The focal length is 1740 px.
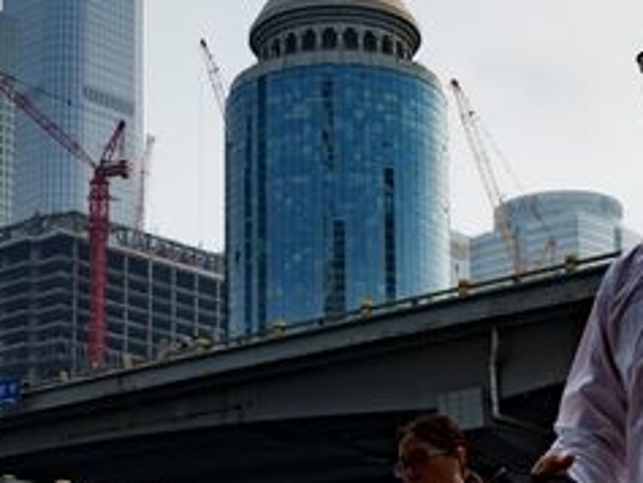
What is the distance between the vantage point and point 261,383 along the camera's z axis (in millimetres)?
52013

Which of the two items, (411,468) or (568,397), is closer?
(568,397)

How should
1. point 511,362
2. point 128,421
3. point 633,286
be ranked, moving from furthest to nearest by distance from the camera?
point 128,421
point 511,362
point 633,286

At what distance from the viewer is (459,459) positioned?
19.4ft

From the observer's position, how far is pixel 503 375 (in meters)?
45.4

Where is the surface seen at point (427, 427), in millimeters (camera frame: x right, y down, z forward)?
(349, 617, 5863)

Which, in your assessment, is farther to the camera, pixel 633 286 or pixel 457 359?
pixel 457 359

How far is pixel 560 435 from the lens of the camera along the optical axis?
10.5 feet

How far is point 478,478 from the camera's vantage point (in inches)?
229

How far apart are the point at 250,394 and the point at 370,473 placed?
11297 millimetres

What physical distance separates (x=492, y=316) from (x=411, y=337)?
2.98 metres

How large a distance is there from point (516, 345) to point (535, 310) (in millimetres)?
1232

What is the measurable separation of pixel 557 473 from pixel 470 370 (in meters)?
43.5

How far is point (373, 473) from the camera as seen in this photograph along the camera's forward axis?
2452 inches

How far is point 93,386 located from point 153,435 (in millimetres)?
2601

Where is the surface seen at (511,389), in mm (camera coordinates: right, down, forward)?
(4824, 3765, 45119)

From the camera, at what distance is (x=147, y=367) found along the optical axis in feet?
179

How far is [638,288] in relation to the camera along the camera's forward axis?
3164 mm

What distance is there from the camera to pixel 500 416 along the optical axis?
149ft

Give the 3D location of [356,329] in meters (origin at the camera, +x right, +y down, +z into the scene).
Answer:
(0.97, 2.45, 48.88)

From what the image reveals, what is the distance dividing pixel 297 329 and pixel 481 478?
46.1 m

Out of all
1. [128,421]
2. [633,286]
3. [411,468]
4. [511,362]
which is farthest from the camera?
[128,421]
